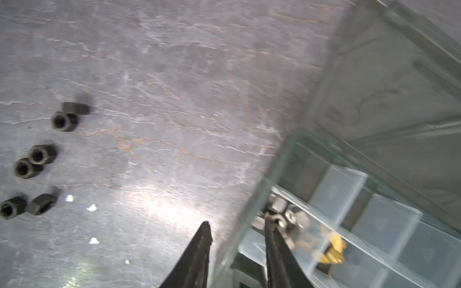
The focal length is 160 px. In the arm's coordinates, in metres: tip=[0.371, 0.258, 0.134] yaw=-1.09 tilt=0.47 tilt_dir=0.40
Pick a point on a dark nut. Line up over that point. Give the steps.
Dark nut: at (44, 202)
Spot straight below the gripper: (233, 182)
Error right in the image ≈ -0.222 m
Error up in the image ≈ -0.017 m
Image right, in the arm's axes = (cos(yaw), sin(yaw)) = (cos(-1.09), sin(-1.09)) = (0.462, -0.887)
Image up, in the arm's axes = (-sin(yaw), cos(yaw)) = (0.887, 0.462)
Move = error right * image right + error up * image up = -0.222 * (0.462, -0.887) + (-0.017) * (0.887, 0.462) = (-0.118, 0.189) m
Goal = tip + move = (0.371, 0.258) + (-0.118, 0.189) = (0.253, 0.447) m
Length of the move = sqrt((-0.118)^2 + 0.189^2) = 0.223 m
Lined up to begin with (within 0.02 m)? 0.223 >= 0.02, so no
